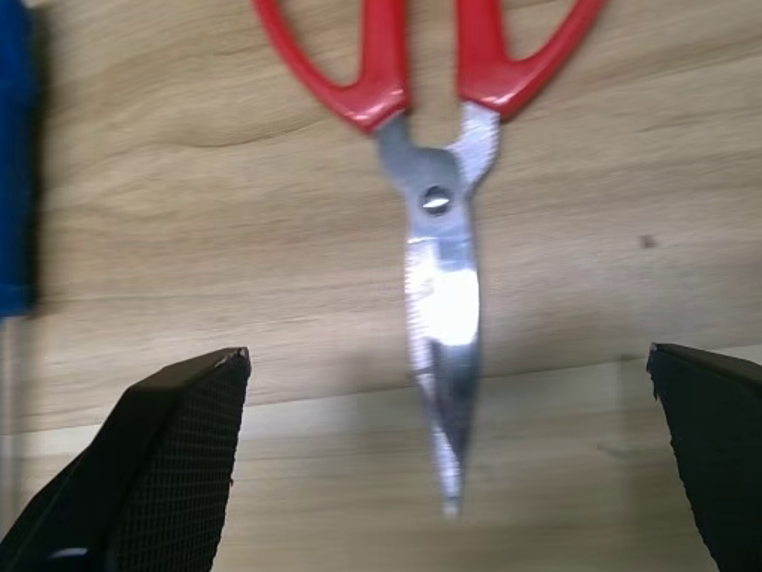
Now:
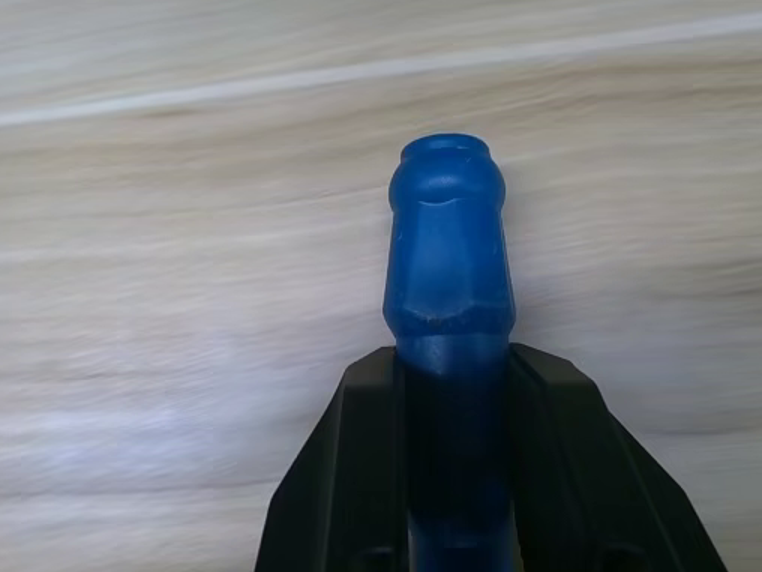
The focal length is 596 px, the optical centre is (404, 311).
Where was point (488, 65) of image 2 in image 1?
out of view
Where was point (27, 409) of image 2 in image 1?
out of view
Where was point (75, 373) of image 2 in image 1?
out of view
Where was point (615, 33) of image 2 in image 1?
out of view
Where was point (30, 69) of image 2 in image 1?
out of view
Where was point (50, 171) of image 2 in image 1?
out of view
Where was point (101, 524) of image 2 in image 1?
out of view
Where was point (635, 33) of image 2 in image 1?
out of view
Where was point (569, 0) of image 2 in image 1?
out of view
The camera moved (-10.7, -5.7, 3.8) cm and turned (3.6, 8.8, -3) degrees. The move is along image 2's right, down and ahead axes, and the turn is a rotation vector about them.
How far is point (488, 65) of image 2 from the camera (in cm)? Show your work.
Match in image 1: out of view, so can't triangulate
Estimated depth ≈ 11.5 cm
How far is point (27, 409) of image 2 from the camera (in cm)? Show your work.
Match in image 1: out of view, so can't triangulate
Estimated depth ≈ 11.5 cm
